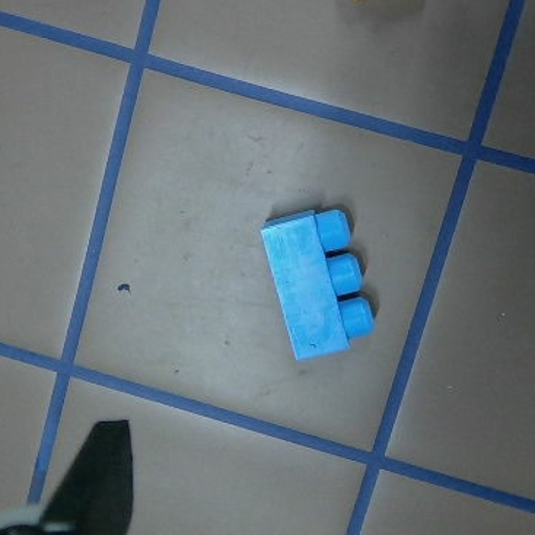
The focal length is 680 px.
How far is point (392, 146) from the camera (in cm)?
47.2
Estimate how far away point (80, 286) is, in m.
0.499
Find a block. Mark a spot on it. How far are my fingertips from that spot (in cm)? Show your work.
Where the fingertips would meet: pixel (342, 430), depth ≈ 16.0 cm
Block: pixel (312, 273), depth ≈ 45.6 cm
Ahead = object depth - fingertip depth = 45.6 - 16.0 = 29.6 cm
Right of the fingertips ≈ 0.3 cm
Down from the fingertips ≈ 0.0 cm
Distance = √(ahead² + right² + down²) = √(29.6² + 0.3² + 0.0²) = 29.6 cm
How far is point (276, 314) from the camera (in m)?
0.493
